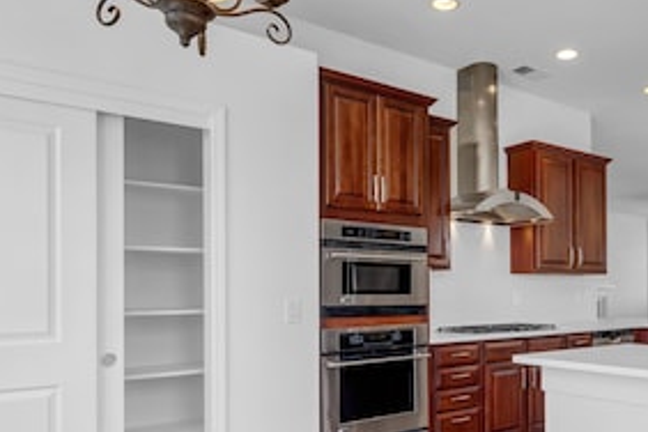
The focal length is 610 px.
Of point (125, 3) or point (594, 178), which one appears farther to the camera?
point (594, 178)

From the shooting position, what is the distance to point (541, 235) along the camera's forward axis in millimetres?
4949

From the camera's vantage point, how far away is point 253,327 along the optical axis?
10.5 ft

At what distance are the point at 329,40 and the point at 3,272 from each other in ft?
8.16

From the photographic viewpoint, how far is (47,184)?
2856mm

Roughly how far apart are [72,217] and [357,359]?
163 centimetres

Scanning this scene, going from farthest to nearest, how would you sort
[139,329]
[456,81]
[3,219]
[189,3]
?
1. [456,81]
2. [139,329]
3. [3,219]
4. [189,3]

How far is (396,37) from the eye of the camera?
4.31 meters

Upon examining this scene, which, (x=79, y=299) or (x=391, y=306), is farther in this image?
(x=391, y=306)

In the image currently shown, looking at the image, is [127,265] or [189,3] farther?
[127,265]

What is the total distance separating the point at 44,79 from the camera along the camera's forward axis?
286 centimetres

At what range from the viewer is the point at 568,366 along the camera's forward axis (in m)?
2.25

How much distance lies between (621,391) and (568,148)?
12.0ft

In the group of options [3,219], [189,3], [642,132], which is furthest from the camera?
[642,132]

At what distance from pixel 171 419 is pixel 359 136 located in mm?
1964

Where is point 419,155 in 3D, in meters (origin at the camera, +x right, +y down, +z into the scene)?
(0.64, -0.37, 3.95)

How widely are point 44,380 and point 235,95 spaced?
1574 millimetres

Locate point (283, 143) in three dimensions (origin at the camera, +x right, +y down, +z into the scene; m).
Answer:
(-0.17, -0.36, 3.39)

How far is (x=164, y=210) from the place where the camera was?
12.1 ft

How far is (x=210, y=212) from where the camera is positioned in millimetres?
3152

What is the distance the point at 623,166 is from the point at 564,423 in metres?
6.24

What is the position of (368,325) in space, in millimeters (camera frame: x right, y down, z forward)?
(291, 670, 3623)

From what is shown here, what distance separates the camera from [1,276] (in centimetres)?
272
